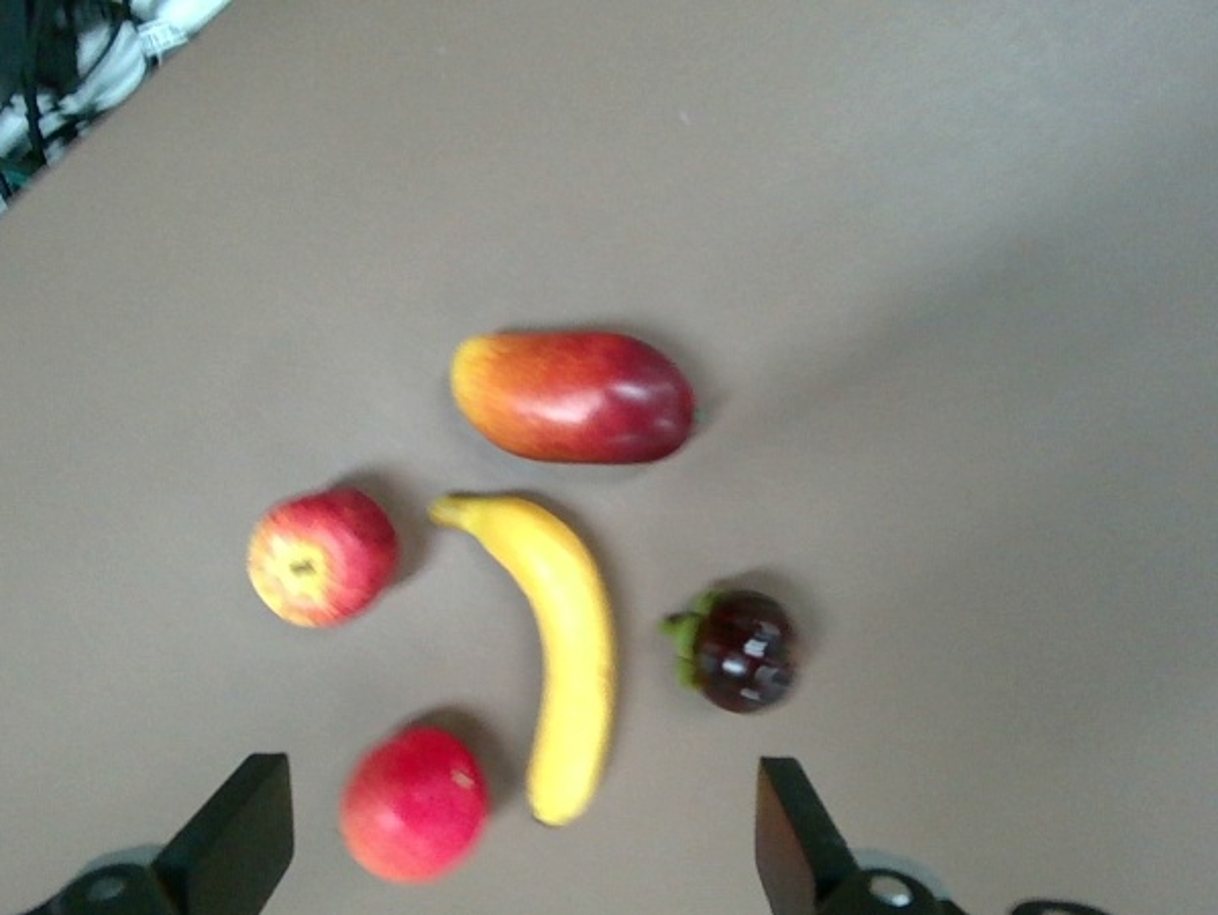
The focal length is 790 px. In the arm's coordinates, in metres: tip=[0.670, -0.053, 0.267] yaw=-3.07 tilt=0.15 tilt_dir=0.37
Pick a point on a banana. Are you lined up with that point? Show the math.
Banana: at (536, 549)
Going straight down, the gripper lands at: (627, 545)
Error right in the picture ≈ -0.044 m
Error up in the picture ≈ 0.004 m
Picture right, in the arm's axes = (cos(yaw), sin(yaw)) = (cos(-3.07), sin(-3.07)) = (-0.997, -0.072)
Picture up, in the arm's axes = (-sin(yaw), cos(yaw)) = (0.072, -0.997)
Move = error right × picture right + error up × picture up = -0.044 × (-0.997, -0.072) + 0.004 × (0.072, -0.997) = (0.044, -0.001) m
Target = tip + move = (0.670, -0.053) + (0.044, -0.001) = (0.714, -0.054) m
Length of the move = √(0.044² + (-0.001)²) = 0.044 m
Lined up (within 0.02 m)? 0.044 ≥ 0.02, so no
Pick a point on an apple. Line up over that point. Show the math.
Apple: at (324, 549)
Going straight down, the gripper lands at: (627, 545)
Error right in the picture ≈ -0.144 m
Error up in the picture ≈ 0.009 m
Picture right, in the arm's axes = (cos(yaw), sin(yaw)) = (cos(-3.07), sin(-3.07)) = (-0.997, -0.072)
Picture up, in the arm's axes = (-sin(yaw), cos(yaw)) = (0.072, -0.997)
Move = error right × picture right + error up × picture up = -0.144 × (-0.997, -0.072) + 0.009 × (0.072, -0.997) = (0.144, 0.001) m
Target = tip + move = (0.670, -0.053) + (0.144, 0.001) = (0.814, -0.052) m
Length of the move = √(0.144² + 0.001²) = 0.144 m
Lined up already (within 0.02 m)? 0.144 ≥ 0.02, so no
